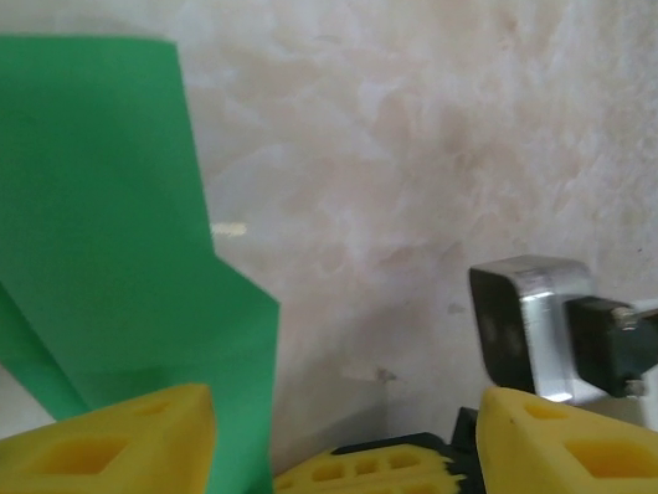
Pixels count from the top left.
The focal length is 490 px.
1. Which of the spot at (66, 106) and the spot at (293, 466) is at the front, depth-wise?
It looks like the spot at (66, 106) is nearer.
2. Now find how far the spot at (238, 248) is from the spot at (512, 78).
It comes to 18.7 cm.
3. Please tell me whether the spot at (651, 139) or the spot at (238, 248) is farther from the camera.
The spot at (651, 139) sits farther back.
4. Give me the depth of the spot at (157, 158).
The camera is 12.4 cm from the spot at (157, 158).
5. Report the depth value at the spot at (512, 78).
Close to 25.2 cm.
